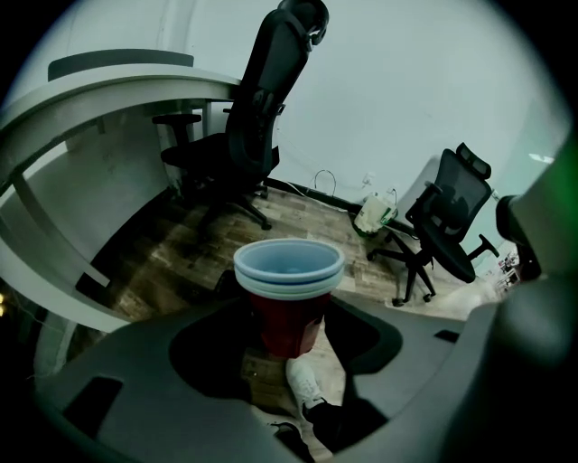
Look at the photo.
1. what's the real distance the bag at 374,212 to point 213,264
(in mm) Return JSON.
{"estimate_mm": 1141}
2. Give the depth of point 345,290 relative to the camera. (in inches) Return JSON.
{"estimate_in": 28.1}
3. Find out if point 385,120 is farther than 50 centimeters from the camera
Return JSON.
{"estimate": true}
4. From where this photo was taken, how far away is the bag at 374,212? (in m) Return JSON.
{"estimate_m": 0.946}
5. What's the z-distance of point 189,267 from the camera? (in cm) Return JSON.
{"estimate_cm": 61.6}
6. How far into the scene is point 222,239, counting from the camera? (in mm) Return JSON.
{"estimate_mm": 784}
